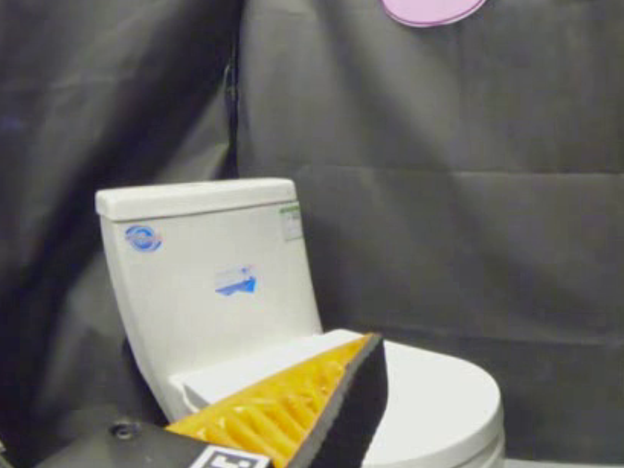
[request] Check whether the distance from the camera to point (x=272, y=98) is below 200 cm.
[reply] Yes.
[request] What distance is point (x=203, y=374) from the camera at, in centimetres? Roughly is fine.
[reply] 71 cm.
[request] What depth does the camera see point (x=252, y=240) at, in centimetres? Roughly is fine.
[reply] 80 cm.
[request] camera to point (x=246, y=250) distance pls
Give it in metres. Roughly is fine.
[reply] 0.79 m.
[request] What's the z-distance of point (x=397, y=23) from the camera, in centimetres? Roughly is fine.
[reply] 87 cm.
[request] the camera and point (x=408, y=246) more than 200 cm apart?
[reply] No.
